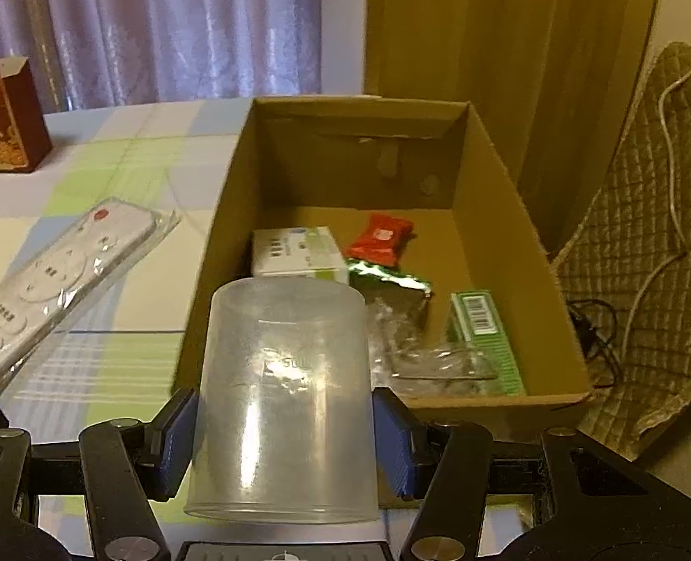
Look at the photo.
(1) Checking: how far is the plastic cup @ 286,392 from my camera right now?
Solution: I'd say 127 millimetres.
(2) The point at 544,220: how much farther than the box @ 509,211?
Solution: Approximately 624 millimetres.
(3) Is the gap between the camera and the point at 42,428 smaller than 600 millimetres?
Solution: Yes
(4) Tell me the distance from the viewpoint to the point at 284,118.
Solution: 479 millimetres or so.
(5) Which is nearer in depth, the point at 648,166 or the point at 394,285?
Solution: The point at 394,285 is closer to the camera.
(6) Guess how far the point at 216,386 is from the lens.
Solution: 129 millimetres from the camera.
